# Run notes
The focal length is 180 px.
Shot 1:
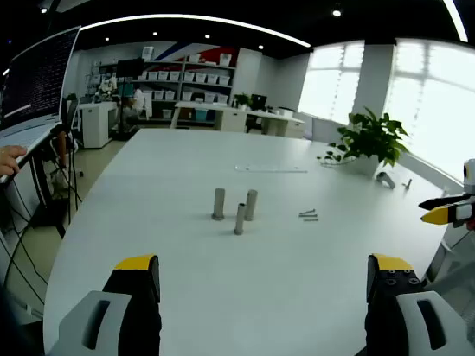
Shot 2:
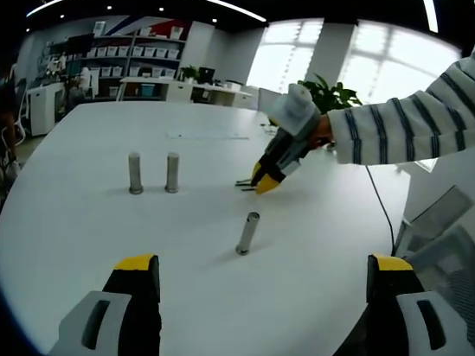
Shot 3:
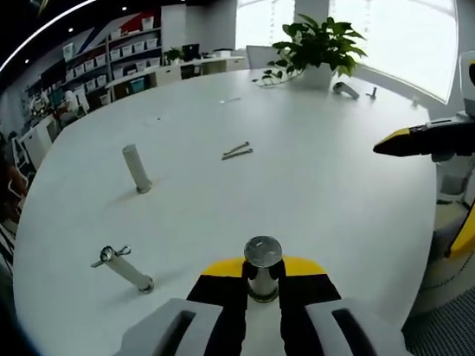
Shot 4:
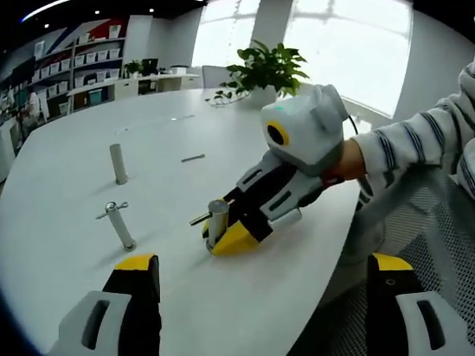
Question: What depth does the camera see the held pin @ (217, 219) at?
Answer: 0.165 meters

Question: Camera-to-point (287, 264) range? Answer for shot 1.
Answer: 0.281 meters

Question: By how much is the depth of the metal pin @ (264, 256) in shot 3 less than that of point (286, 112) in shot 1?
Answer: 3.549 meters

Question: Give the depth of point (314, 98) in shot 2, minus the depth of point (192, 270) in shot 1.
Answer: 0.541 meters

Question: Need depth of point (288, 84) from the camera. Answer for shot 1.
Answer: 4.444 meters

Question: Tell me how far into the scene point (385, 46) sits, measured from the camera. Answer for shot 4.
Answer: 1.242 meters

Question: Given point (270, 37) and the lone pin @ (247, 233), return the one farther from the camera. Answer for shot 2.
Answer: point (270, 37)

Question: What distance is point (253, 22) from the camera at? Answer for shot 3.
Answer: 2.704 meters

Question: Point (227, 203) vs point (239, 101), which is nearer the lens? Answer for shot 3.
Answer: point (227, 203)

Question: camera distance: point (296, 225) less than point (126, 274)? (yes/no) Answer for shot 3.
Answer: no

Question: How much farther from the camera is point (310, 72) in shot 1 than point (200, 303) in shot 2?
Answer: 3.468 meters

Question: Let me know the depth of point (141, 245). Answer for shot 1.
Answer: 0.270 meters

